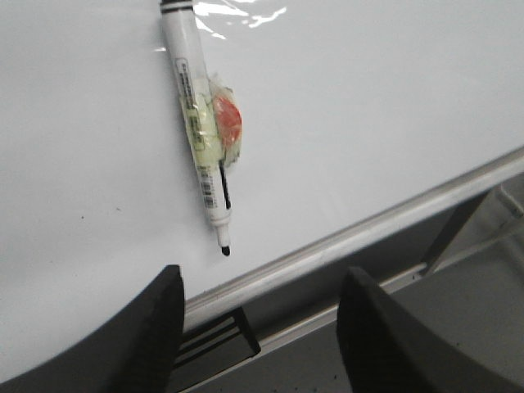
[request] How far forward along the gripper's pointing direction does the marker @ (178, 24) sit relative to the gripper's fingertips (centimeters)? Digits only.
[reply] 9.5
[request] For the marker, what's the left/right correction for the gripper (centimeters)? Digits only. Count right as positive.
[reply] -3.5
